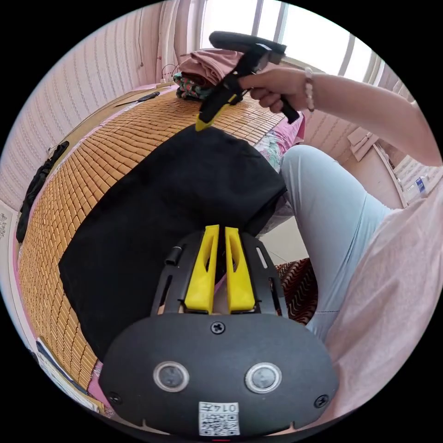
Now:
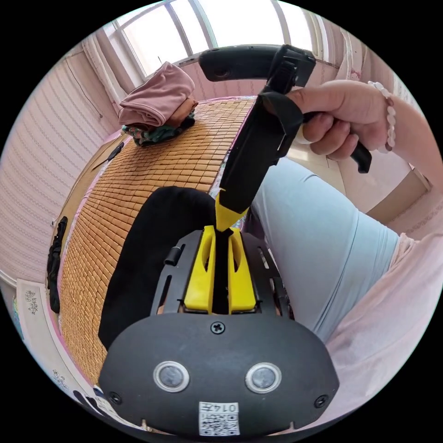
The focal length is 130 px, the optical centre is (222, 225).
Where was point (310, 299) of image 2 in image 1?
[340, 237]
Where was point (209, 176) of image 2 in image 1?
[254, 138]
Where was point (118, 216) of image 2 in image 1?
[144, 140]
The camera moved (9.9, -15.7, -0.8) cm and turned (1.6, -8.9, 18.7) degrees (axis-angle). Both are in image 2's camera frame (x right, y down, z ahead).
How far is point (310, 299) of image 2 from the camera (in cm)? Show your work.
Same point in image 1: (340, 237)
Lens distortion: too large to triangulate
Depth ~ 14.8 cm
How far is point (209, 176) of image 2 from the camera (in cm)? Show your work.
Same point in image 1: (254, 138)
Lens distortion: too large to triangulate
Depth ~ 35.8 cm
